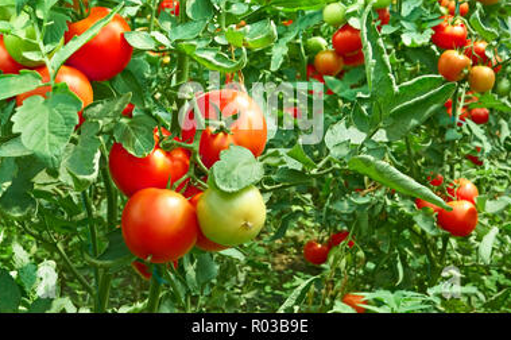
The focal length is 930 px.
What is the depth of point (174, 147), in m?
0.971
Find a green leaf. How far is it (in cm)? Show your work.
Location: (394, 178)
Edge pixels: (352, 158), (451, 208)
Size in the image = √((451 − 352)² + (208 − 158)²) = 111 px
True size ≈ 10.6 cm
Depth = focal length × true size / size in the image = 930 × 10.6 / 111 = 88.8 cm
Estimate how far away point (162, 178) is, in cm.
96.1
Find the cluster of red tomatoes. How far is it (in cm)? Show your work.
Location: (186, 203)
Edge pixels: (136, 267), (250, 97)
Size in the image = √((250 − 136)² + (267 − 97)²) = 205 px
True size ≈ 20.7 cm
Depth = focal length × true size / size in the image = 930 × 20.7 / 205 = 93.9 cm
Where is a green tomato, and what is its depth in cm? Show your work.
Location: (231, 215)
Edge pixels: (198, 217), (264, 212)
Size in the image = √((264 − 198)² + (217 − 212)²) = 66 px
True size ≈ 6.5 cm
Depth = focal length × true size / size in the image = 930 × 6.5 / 66 = 91.6 cm
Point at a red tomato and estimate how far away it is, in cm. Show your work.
Location: (235, 131)
Edge pixels: (182, 127), (264, 122)
Size in the image = √((264 − 182)² + (127 − 122)²) = 82 px
True size ≈ 8.5 cm
Depth = focal length × true size / size in the image = 930 × 8.5 / 82 = 96.4 cm
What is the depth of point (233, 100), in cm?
95.8
